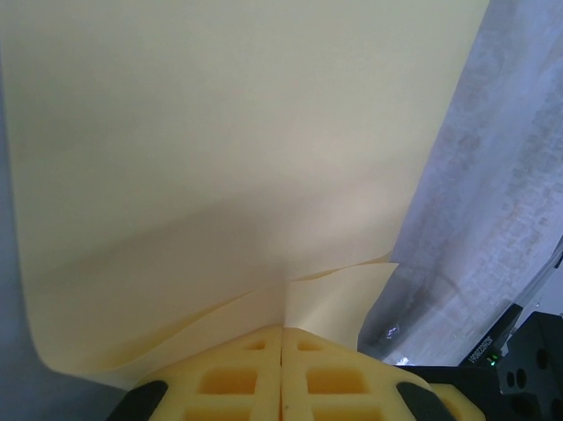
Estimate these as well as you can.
Give me the depth of the sheet at (x=220, y=155). 5.8 cm
Can you tell how far point (x=298, y=227) is from the camera? 8.0 cm
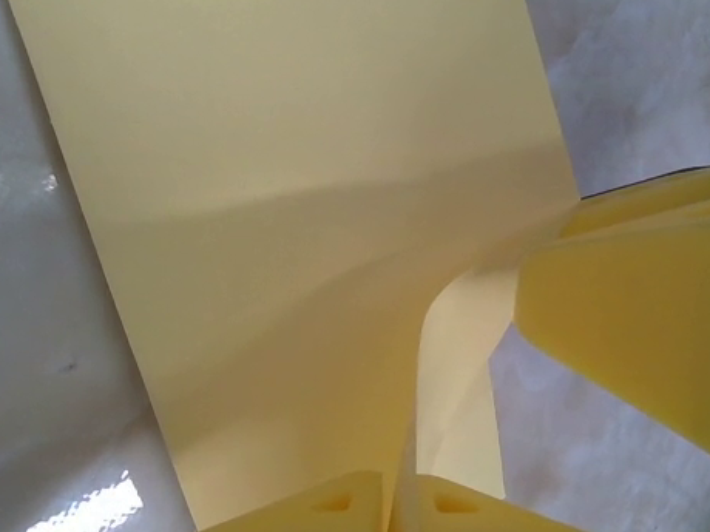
Give me the depth of point (x=104, y=153). 9.9 cm
Can you tell how far the sheet at (x=292, y=138) is from the camera? 12.2 cm
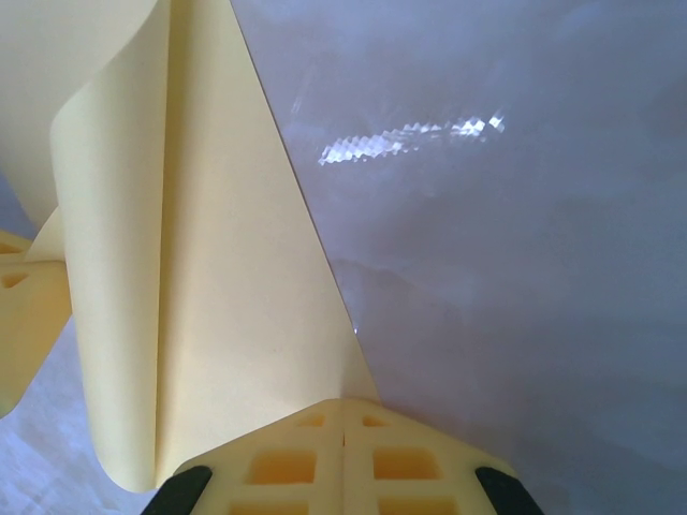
Give me the depth of the table at (x=483, y=215). 6.7 cm
Can you tell how far point (x=232, y=456) is from the camera? 6.7 cm
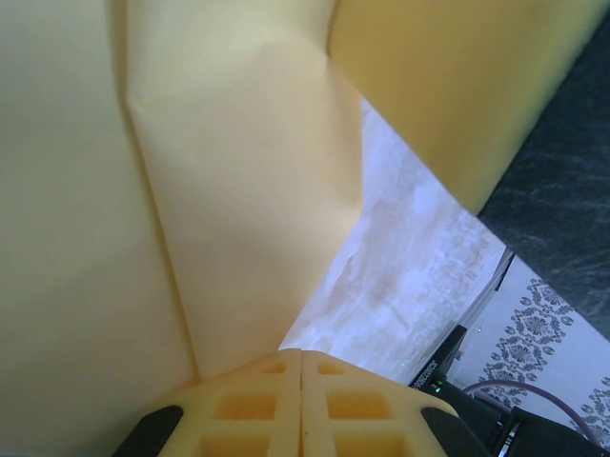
Give me the depth of the paper at (x=238, y=190). 6.5 cm
Can you tell how far point (x=339, y=105) is from the camera? 7.6 cm
